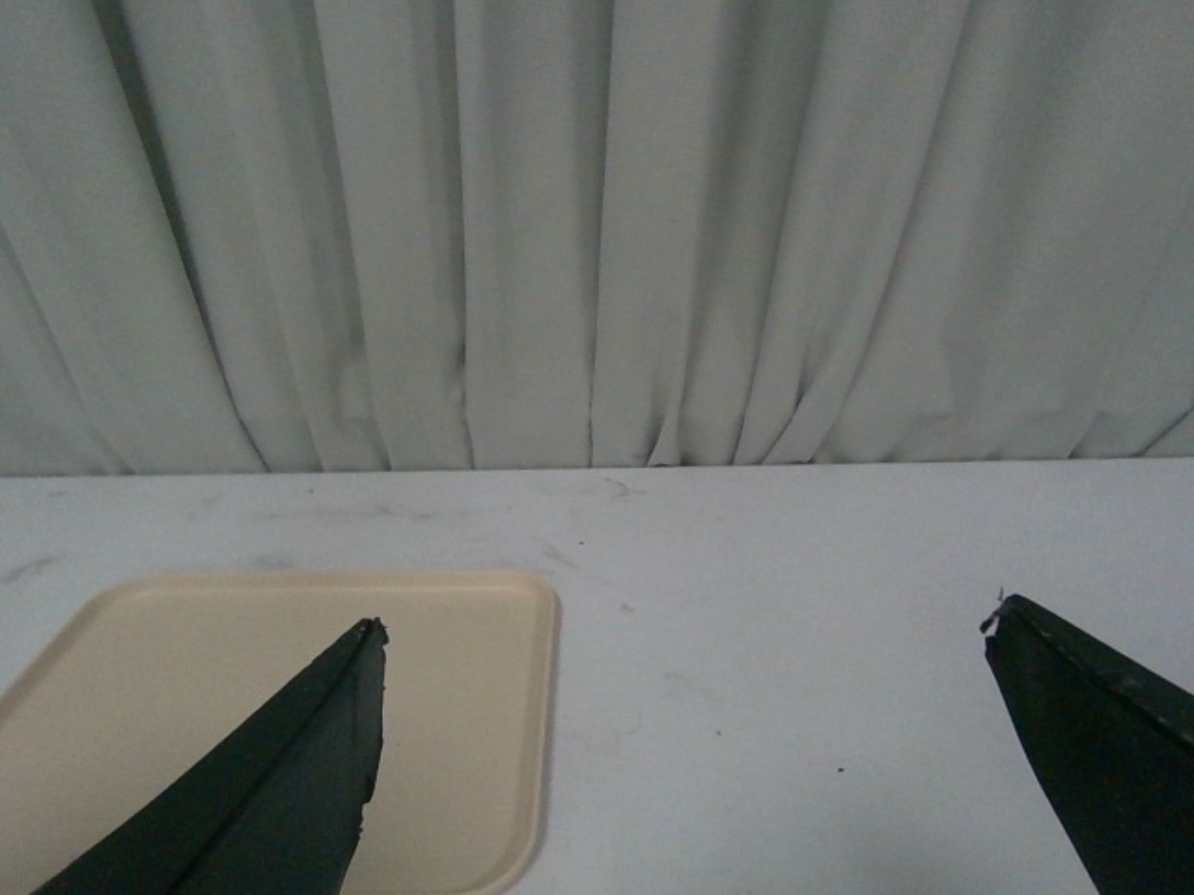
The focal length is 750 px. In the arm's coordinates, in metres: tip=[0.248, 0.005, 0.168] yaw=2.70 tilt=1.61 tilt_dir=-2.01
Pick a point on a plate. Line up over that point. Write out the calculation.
Plate: pixel (474, 711)
Going straight down, the gripper lands: below the picture
Offset right in the picture ≈ -0.081 m
Offset up in the picture ≈ 0.219 m
Picture right, in the arm's axes = (cos(yaw), sin(yaw)) = (cos(2.70), sin(2.70)) = (-0.904, 0.427)
Picture up, in the arm's axes = (-sin(yaw), cos(yaw)) = (-0.427, -0.904)
Move = offset right * picture right + offset up * picture up = -0.081 * (-0.904, 0.427) + 0.219 * (-0.427, -0.904) = (-0.020, -0.233) m
New position = tip + move = (0.248, 0.005) + (-0.020, -0.233) = (0.228, -0.228) m
Length of the move = sqrt((-0.020)^2 + (-0.233)^2) = 0.234 m
Already lined up (within 0.02 m)? 0.234 >= 0.02, so no
